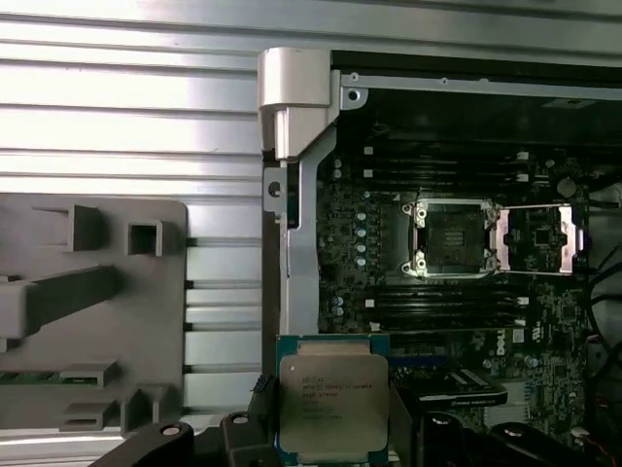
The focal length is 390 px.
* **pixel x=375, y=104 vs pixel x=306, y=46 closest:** Pixel x=375, y=104.
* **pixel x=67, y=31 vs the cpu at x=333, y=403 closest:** The cpu at x=333, y=403.
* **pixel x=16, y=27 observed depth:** 34.1 centimetres.
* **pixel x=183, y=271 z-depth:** 35.4 centimetres.
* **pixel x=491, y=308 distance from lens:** 36.7 centimetres.
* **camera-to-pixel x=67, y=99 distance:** 34.6 centimetres.
